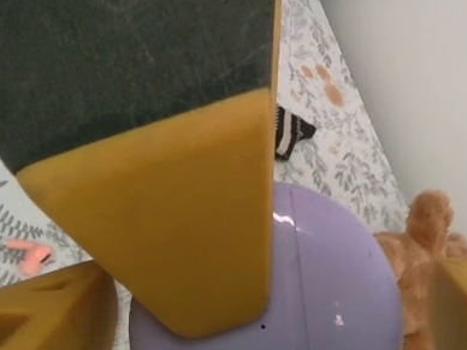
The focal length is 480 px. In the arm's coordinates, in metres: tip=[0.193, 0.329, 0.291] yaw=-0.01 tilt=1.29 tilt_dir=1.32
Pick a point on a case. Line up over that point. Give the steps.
Case: pixel (348, 328)
Where the gripper would land: (272, 283)
Offset right in the image ≈ 0.006 m
Offset up in the image ≈ -0.010 m
Image right, in the arm's axes = (cos(yaw), sin(yaw)) = (cos(-0.01), sin(-0.01)) = (1.000, -0.010)
Image up, in the arm's axes = (-sin(yaw), cos(yaw)) = (0.010, 1.000)
Move = offset right × image right + offset up × image up = 0.006 × (1.000, -0.010) + (-0.010) × (0.010, 1.000) = (0.006, -0.010) m
Goal = tip + move = (0.193, 0.329) + (0.006, -0.010) = (0.199, 0.319) m
Distance to move = √(0.006² + (-0.010)²) = 0.012 m
Lined up to begin with (within 0.02 m)? 0.012 < 0.02, so yes
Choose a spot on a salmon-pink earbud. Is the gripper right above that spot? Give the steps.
Salmon-pink earbud: pixel (29, 253)
Where the gripper would land: (272, 283)
Offset right in the image ≈ 0.003 m
Offset up in the image ≈ 0.108 m
Image right, in the arm's axes = (cos(yaw), sin(yaw)) = (cos(-0.01), sin(-0.01)) = (1.000, -0.010)
Image up, in the arm's axes = (-sin(yaw), cos(yaw)) = (0.010, 1.000)
Move = offset right × image right + offset up × image up = 0.003 × (1.000, -0.010) + 0.108 × (0.010, 1.000) = (0.004, 0.108) m
Goal = tip + move = (0.193, 0.329) + (0.004, 0.108) = (0.197, 0.437) m
Distance to move = √(0.004² + 0.108²) = 0.108 m
Lined up (within 0.02 m)? 0.108 ≥ 0.02, so no
